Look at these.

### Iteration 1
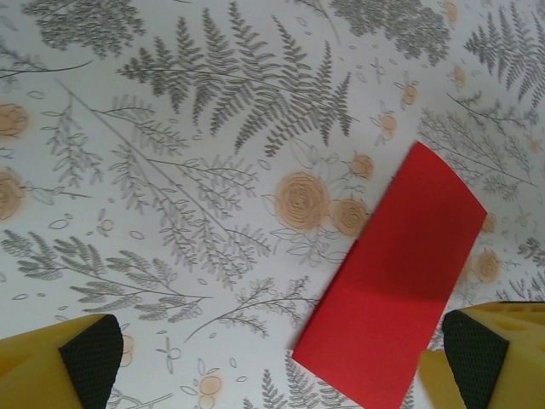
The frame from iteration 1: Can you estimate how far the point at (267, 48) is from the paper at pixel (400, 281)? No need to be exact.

Roughly 196 mm in a straight line.

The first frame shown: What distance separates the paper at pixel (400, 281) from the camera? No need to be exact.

Approximately 254 mm.


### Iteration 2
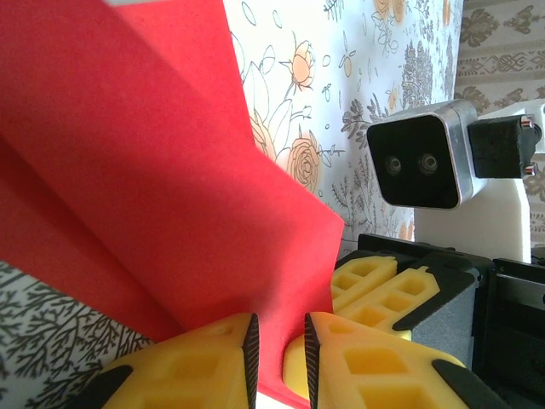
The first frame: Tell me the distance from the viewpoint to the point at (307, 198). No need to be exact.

It's roughly 231 mm from the lens.

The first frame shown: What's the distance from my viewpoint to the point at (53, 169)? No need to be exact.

Roughly 178 mm.


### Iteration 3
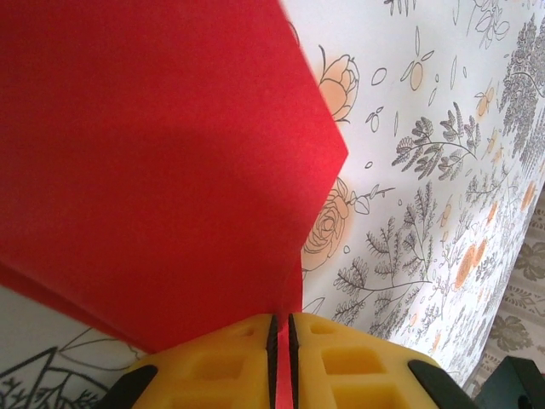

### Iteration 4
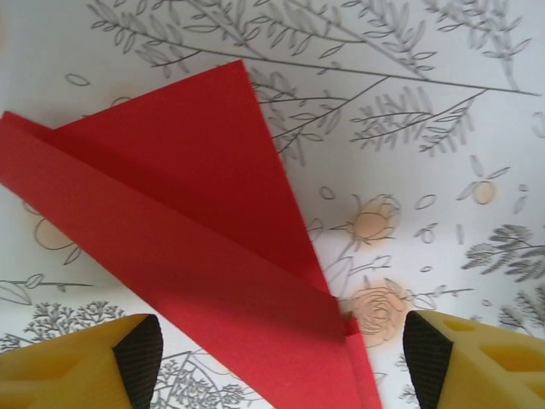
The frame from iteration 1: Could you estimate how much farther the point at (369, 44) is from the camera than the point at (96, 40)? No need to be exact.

Roughly 69 mm farther from the camera.

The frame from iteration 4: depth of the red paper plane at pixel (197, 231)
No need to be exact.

That's 106 mm.

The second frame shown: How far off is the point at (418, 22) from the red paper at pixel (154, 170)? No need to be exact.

My estimate is 307 mm.

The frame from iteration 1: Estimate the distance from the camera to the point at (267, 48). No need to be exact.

That's 227 mm.

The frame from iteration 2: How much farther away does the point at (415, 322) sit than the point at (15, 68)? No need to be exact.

Depth difference is 52 mm.

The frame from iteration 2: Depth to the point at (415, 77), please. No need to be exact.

Roughly 297 mm from the viewpoint.

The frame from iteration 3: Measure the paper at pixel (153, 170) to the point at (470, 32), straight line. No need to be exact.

147 mm or so.

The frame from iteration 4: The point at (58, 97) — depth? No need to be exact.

Approximately 94 mm.

